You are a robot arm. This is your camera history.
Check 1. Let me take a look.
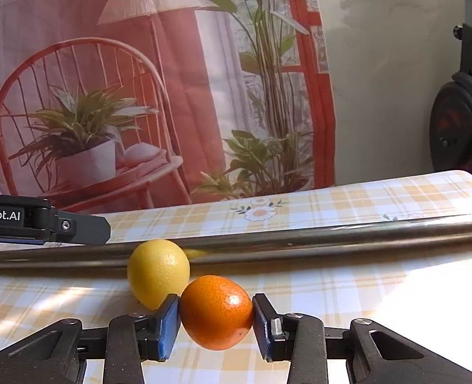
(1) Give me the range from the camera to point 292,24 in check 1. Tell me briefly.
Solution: Close to 30.0 inches.
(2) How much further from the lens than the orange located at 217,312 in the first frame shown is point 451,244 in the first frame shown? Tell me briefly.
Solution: Around 5.1 inches deeper.
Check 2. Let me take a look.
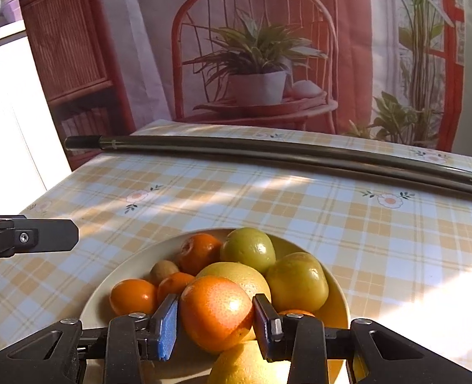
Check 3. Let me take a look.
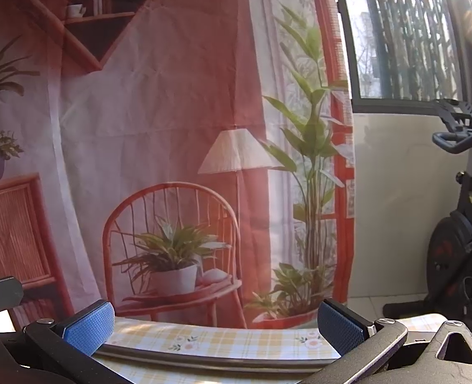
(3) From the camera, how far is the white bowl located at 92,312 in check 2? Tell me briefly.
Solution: Roughly 8.4 inches from the viewpoint.
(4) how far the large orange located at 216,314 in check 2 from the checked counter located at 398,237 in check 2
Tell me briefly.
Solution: It comes to 9.4 inches.
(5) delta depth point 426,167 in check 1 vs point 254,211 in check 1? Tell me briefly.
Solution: About 32.9 inches further away.
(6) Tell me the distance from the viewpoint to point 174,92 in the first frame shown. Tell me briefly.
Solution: I'd estimate 27.3 inches.
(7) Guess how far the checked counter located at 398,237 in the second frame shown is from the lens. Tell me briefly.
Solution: It's about 11.1 inches away.
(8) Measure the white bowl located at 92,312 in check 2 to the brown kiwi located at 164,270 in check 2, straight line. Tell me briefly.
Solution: About 2.7 inches.
